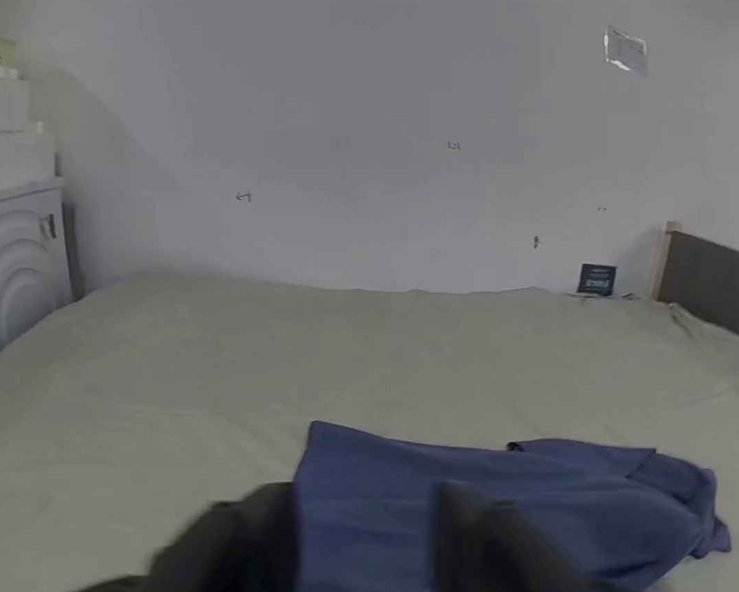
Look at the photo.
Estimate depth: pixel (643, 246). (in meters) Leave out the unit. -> 1.35
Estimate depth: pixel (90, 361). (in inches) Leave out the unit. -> 24
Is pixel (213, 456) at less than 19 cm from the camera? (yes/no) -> no
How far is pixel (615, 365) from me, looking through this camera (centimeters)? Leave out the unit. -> 78
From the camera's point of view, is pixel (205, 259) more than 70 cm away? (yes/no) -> yes
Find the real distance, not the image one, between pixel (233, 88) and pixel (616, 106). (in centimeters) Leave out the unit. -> 133
